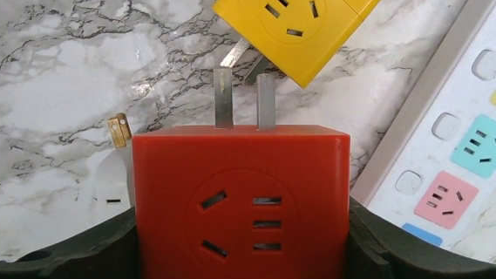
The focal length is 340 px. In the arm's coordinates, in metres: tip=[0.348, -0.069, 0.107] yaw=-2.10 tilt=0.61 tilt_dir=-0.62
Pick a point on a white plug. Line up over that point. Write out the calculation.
White plug: at (113, 172)
Spot straight below the gripper: (253, 192)
Error right in the picture ≈ -0.070 m
Error up in the picture ≈ 0.001 m
Picture right, in the arm's axes = (cos(yaw), sin(yaw)) = (cos(-2.10), sin(-2.10)) = (-0.505, -0.863)
Picture up, in the arm's axes = (-sin(yaw), cos(yaw)) = (0.863, -0.505)
Move = error right × picture right + error up × picture up = -0.070 × (-0.505, -0.863) + 0.001 × (0.863, -0.505) = (0.036, 0.060) m
Target = tip + move = (0.348, -0.069) + (0.036, 0.060) = (0.384, -0.009) m
Length of the move = √(0.036² + 0.060²) = 0.070 m
Lined up before moving (within 0.02 m)? 0.070 ≥ 0.02, so no
